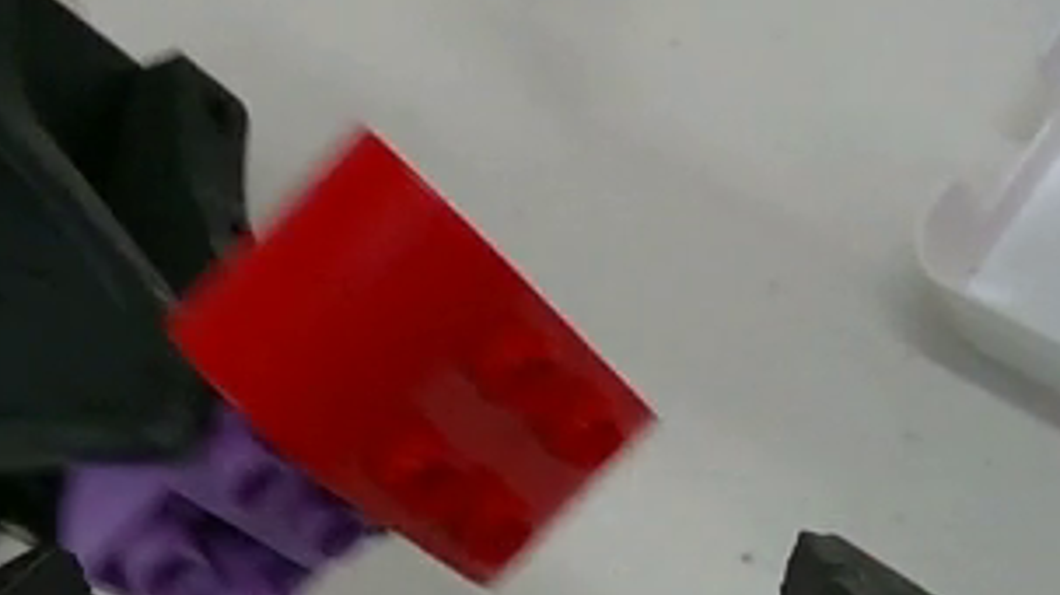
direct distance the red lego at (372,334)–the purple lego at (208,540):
4.4 centimetres.
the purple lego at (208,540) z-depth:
17.7 centimetres.
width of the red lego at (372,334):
3.1 centimetres.
